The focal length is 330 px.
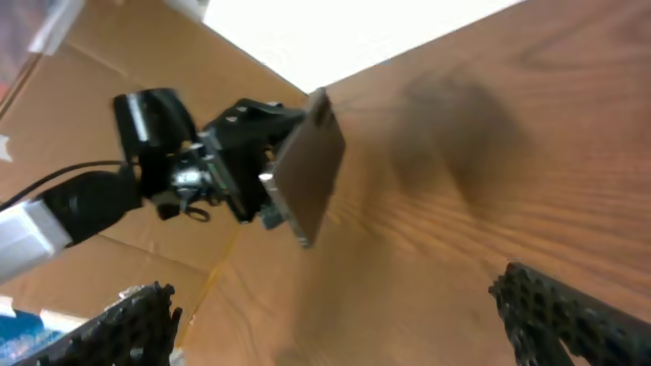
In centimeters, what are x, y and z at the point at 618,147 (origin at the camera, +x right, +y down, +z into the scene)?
(22.9, -2.6, 25.3)

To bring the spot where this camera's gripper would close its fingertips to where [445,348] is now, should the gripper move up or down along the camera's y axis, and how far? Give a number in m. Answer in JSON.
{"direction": "down", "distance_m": 0.113}

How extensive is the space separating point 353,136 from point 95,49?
25.24 inches

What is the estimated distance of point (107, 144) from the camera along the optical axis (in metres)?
0.797

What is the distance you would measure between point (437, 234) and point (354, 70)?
1.680ft

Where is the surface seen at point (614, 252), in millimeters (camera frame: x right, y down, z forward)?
(201, 49, 224)

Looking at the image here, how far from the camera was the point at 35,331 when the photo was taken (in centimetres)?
78.6

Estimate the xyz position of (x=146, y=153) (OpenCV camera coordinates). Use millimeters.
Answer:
(-181, -29, 338)

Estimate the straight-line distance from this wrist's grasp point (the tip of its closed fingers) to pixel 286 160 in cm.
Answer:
16.7

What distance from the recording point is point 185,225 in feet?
2.929

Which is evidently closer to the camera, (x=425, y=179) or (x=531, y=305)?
(x=531, y=305)

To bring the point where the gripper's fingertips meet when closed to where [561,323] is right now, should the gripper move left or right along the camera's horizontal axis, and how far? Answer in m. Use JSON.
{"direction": "right", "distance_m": 0.050}

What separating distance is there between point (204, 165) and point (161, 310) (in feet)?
0.732

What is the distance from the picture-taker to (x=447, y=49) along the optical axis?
507mm

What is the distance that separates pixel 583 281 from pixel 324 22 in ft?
1.939

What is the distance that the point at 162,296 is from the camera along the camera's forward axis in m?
0.095

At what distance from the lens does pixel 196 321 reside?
85.6 cm

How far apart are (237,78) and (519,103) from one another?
0.739 meters

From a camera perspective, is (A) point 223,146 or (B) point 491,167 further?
(B) point 491,167

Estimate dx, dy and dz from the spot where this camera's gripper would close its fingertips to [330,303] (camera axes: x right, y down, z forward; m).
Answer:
(0.011, 0.132, 0.355)

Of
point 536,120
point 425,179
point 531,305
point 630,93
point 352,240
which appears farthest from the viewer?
point 352,240

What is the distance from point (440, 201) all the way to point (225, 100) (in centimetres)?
70.0

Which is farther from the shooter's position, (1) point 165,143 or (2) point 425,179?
(2) point 425,179

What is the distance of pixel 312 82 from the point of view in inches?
36.06

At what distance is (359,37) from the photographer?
63.6 cm

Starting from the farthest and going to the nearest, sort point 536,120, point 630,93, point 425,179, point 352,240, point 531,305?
point 352,240
point 425,179
point 536,120
point 630,93
point 531,305

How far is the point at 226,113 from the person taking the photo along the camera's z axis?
295 mm
